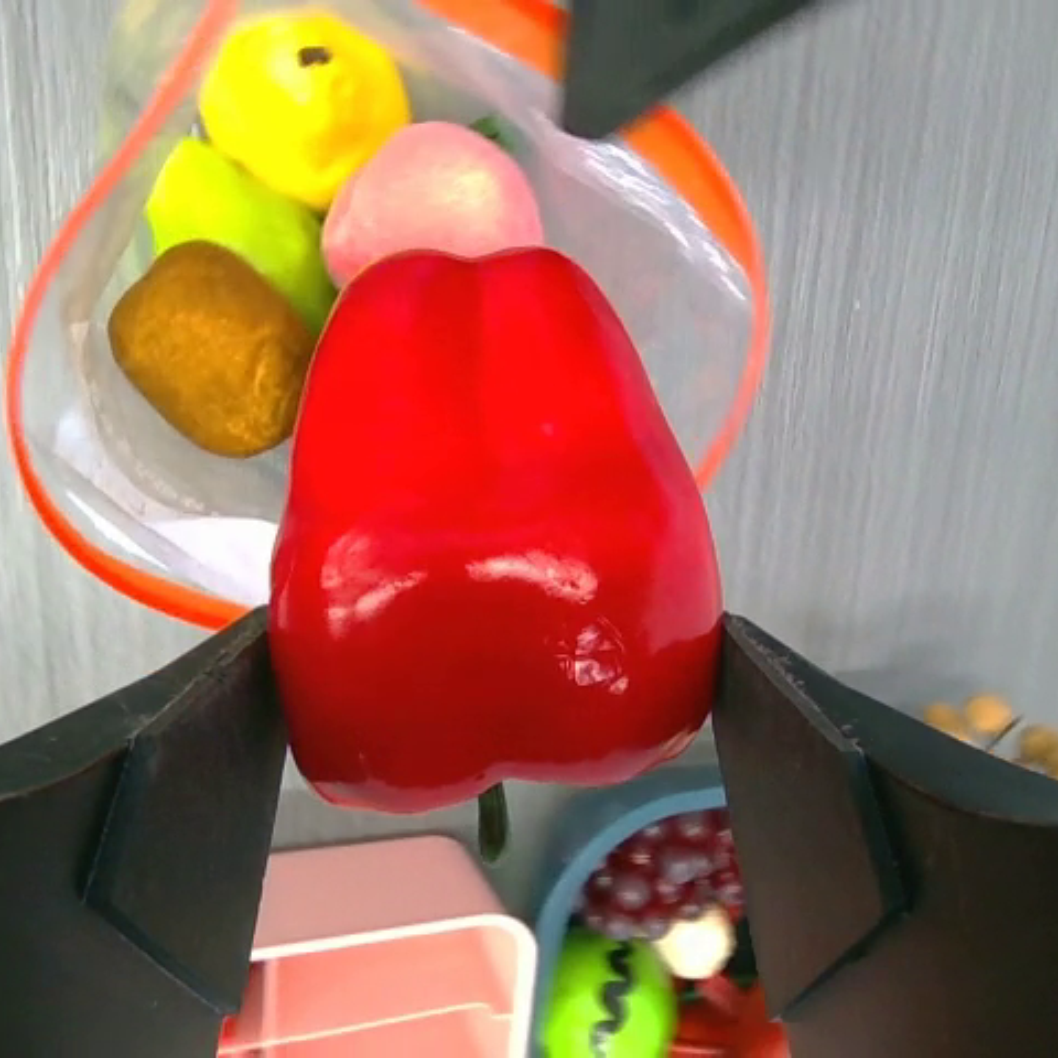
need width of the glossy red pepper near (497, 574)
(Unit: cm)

approximately 6.3 cm

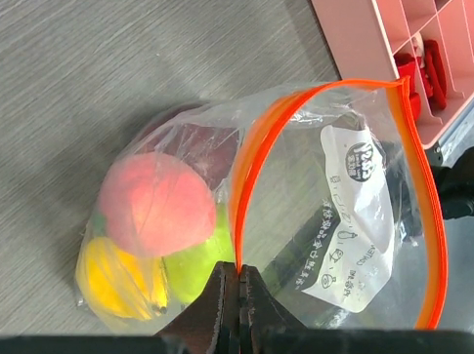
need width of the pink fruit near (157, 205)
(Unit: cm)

approximately 6.7 cm

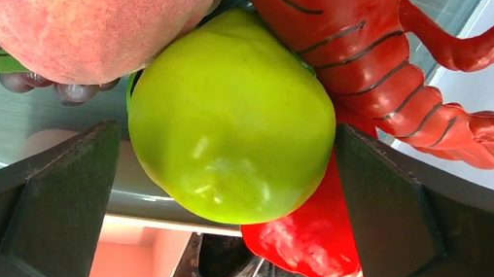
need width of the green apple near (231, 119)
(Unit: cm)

approximately 6.9 cm

